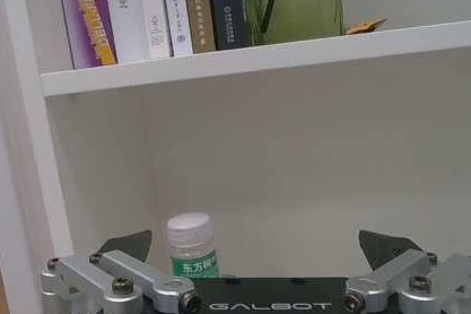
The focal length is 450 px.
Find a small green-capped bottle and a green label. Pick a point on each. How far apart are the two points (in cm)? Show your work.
Small green-capped bottle: pixel (303, 11), depth: about 43.4 cm
Green label: pixel (202, 267), depth: about 38.8 cm
Difference across the image: about 25.5 cm
Depth difference = 43.4 - 38.8 = 4.6 cm
Total distance = sqrt(difference across the image^2 + depth difference^2) = sqrt(25.5^2 + 4.6^2) = 25.9 cm
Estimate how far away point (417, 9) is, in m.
0.54
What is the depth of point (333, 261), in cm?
60.6
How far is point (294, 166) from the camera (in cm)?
58.9
